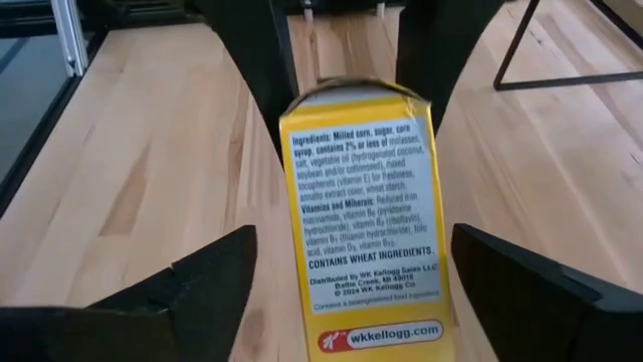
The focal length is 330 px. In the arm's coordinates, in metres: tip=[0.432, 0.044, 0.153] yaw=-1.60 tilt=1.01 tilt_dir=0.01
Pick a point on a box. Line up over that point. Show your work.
Box: at (360, 164)
Spot straight below the gripper: (359, 236)
Offset right in the image ~ 0.000 m
Offset up in the image ~ 0.004 m
Image right, in the arm's axes = (cos(yaw), sin(yaw)) = (cos(-1.60), sin(-1.60)) = (-0.029, -1.000)
Image up, in the arm's axes = (-sin(yaw), cos(yaw)) = (1.000, -0.029)
Move = offset right * image right + offset up * image up = 0.000 * (-0.029, -1.000) + 0.004 * (1.000, -0.029) = (0.004, 0.000) m
New position = tip + move = (0.432, 0.044) + (0.004, 0.000) = (0.436, 0.044) m
Distance to move = sqrt(0.004**2 + 0.000**2) = 0.004 m
Lined up before the move (within 0.02 m)? 0.004 < 0.02, so yes
